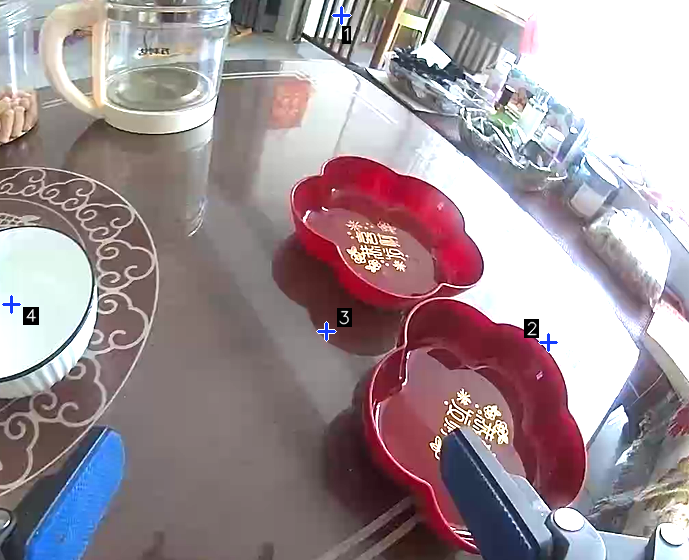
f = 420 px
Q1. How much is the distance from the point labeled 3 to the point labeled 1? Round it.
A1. 222 cm

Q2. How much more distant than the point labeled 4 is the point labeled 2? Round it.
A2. 19 cm

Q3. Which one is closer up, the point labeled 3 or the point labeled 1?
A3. the point labeled 3

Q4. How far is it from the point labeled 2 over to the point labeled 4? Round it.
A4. 46 cm

